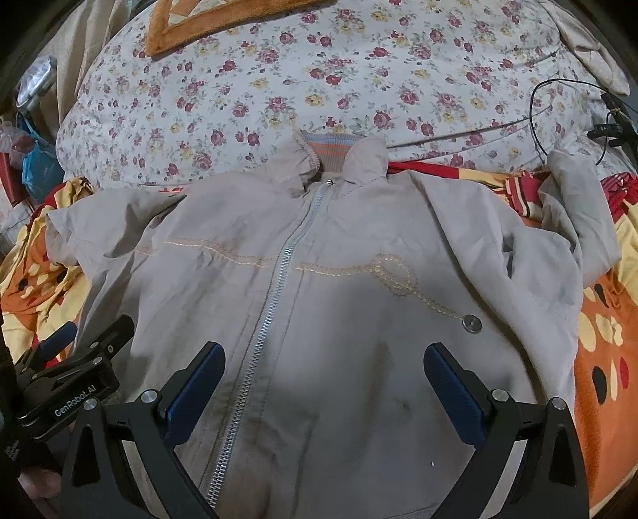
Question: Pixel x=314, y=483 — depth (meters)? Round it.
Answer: 0.09 m.

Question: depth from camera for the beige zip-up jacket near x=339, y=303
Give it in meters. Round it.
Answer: 0.16 m.

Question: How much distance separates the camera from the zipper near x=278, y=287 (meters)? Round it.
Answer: 0.17 m.

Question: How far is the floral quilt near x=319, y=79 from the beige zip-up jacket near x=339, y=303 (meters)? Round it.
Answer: 0.34 m.

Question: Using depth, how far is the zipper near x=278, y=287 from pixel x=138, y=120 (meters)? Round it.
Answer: 0.52 m.

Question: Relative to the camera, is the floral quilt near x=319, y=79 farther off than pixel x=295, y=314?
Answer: Yes.

